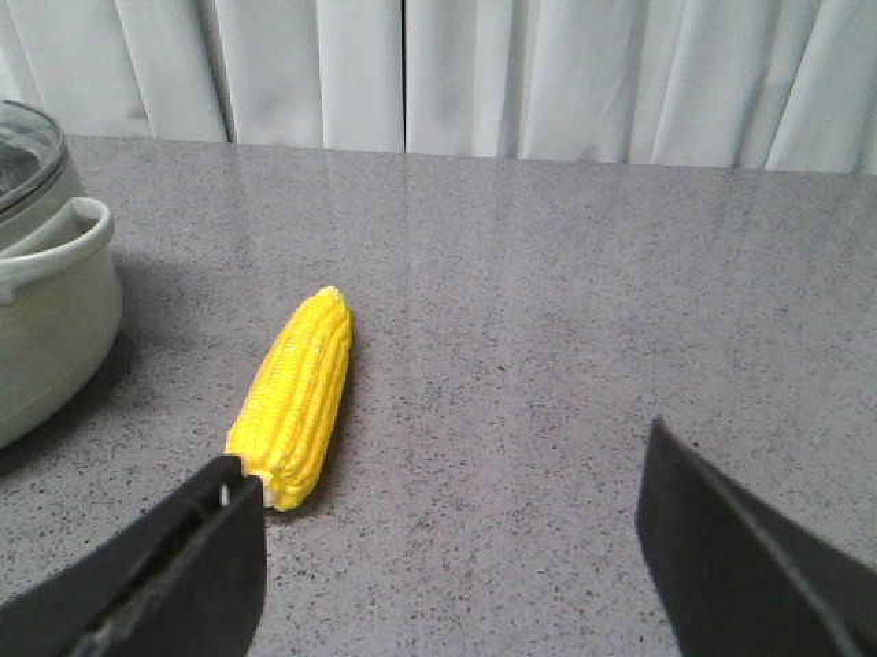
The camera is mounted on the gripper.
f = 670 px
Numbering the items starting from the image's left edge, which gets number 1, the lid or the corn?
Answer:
the lid
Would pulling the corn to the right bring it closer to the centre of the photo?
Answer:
yes
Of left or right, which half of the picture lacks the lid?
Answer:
right
